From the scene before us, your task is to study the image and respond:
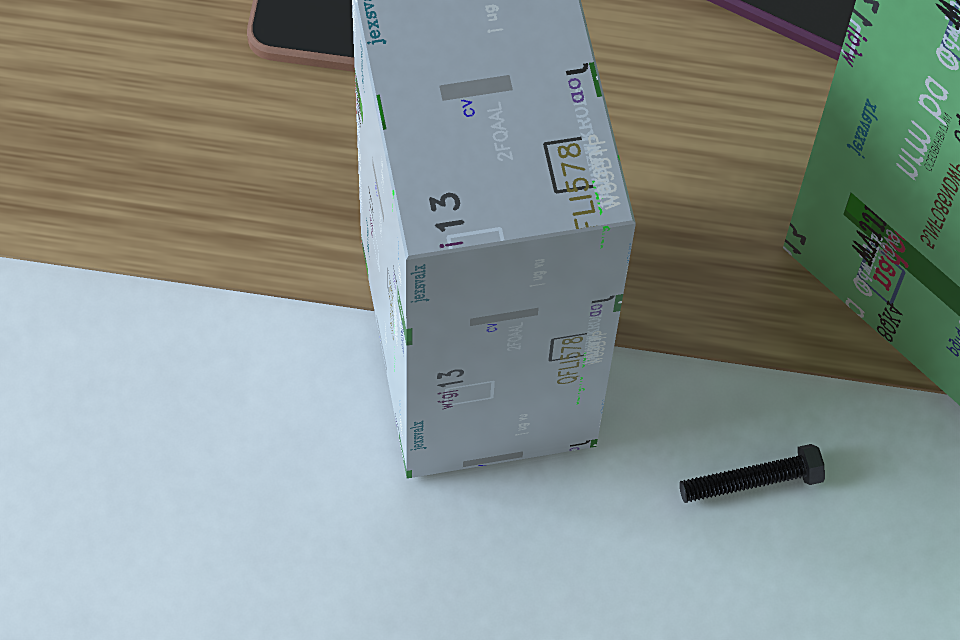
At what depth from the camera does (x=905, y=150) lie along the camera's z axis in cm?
77.1

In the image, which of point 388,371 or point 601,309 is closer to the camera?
point 601,309

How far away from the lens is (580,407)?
812mm

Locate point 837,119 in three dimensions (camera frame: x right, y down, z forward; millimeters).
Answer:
(114, -64, 790)

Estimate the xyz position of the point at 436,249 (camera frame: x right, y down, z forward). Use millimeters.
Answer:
(-12, -20, 692)

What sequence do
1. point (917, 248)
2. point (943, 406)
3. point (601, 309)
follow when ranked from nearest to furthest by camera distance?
point (601, 309), point (917, 248), point (943, 406)

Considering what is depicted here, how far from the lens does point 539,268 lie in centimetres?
71.3

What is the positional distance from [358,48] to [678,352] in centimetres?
18.5

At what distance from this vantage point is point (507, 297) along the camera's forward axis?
2.382ft

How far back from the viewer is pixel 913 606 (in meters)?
0.83

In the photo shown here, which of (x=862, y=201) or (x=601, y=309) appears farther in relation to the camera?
(x=862, y=201)

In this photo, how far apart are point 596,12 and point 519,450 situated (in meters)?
0.18

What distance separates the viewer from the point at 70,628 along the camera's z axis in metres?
0.82

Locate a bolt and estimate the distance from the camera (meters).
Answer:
(758, 475), 0.835 meters

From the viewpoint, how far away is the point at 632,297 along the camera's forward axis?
871 millimetres

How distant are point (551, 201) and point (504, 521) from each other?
17.0 centimetres

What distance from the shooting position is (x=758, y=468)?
32.98 inches

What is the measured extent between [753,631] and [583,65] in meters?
0.21
